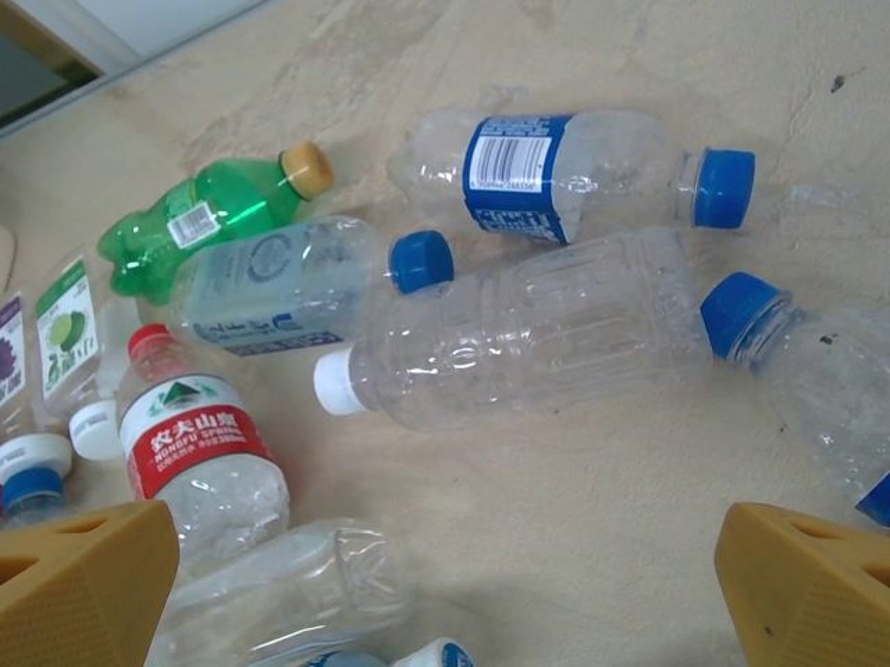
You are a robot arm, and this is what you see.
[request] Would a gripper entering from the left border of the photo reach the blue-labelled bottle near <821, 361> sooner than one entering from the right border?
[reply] no
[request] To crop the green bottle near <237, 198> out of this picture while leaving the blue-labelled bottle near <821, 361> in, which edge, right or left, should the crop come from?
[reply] left
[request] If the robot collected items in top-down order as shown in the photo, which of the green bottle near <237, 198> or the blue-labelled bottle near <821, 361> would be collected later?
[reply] the blue-labelled bottle
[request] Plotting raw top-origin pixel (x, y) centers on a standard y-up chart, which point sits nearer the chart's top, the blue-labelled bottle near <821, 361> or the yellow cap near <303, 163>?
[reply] the blue-labelled bottle
